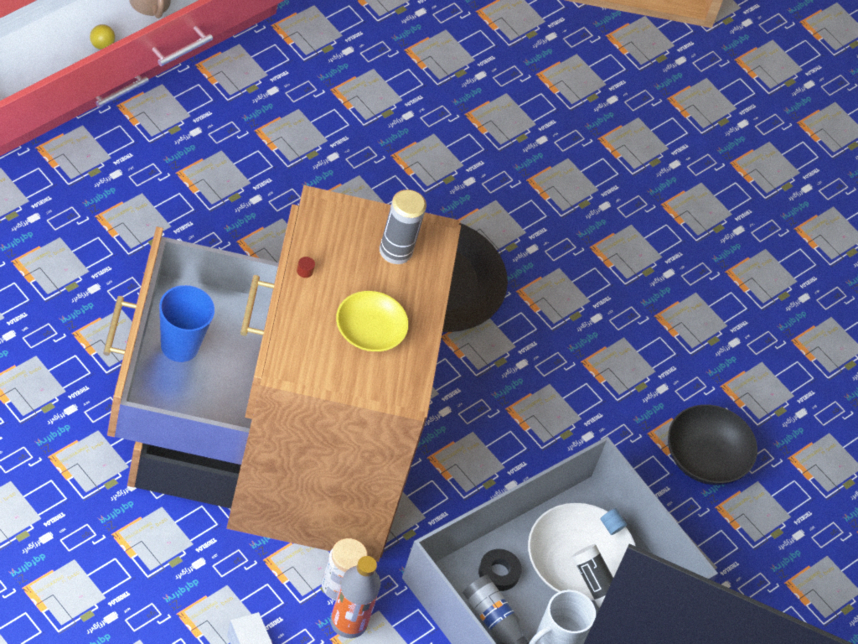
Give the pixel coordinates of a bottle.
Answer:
(494, 611)

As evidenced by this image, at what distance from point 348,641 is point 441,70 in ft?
3.971

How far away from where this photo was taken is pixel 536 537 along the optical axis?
16.378 ft

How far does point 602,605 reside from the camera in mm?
4620

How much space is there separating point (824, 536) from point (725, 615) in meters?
0.668

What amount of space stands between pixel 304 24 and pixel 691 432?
3.504 ft

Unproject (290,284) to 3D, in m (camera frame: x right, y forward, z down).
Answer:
(-0.215, 4.703, -0.058)

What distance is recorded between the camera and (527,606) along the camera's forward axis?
16.248 feet

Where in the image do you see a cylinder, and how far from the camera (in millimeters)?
(306, 267), 4701 millimeters

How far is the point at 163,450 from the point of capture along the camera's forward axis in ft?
16.333

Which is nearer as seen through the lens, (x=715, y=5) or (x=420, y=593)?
(x=420, y=593)

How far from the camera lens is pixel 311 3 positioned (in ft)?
18.368

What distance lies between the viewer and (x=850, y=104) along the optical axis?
18.667 ft

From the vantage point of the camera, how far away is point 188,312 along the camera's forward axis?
4910mm

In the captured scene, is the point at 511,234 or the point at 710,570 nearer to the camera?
the point at 710,570

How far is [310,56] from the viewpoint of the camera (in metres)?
5.528

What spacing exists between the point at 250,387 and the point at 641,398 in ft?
2.395

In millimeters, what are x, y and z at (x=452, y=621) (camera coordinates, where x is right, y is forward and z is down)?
(37, 4856, 480)

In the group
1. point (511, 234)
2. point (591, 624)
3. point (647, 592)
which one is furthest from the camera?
point (511, 234)
